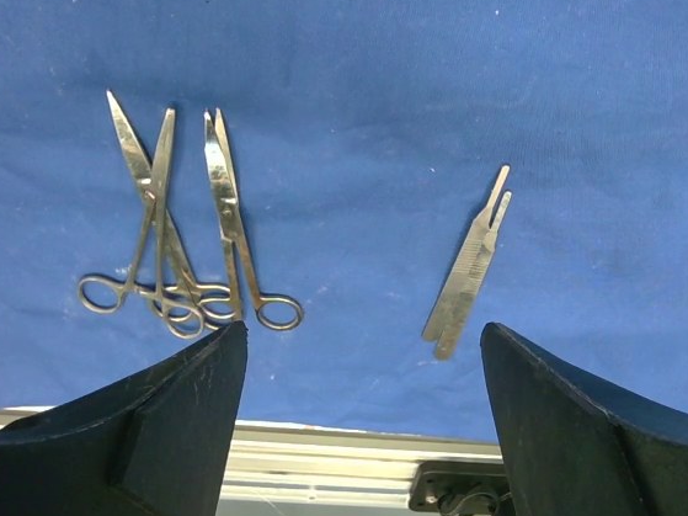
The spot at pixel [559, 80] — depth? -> 18.9 cm
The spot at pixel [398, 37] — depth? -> 18.3 cm
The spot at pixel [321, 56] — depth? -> 18.8 cm
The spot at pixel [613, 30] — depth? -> 17.7 cm
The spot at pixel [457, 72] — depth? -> 18.9 cm
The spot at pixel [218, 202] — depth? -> 22.9 cm
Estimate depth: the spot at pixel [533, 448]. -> 10.0 cm
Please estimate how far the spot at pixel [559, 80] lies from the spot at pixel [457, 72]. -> 4.1 cm
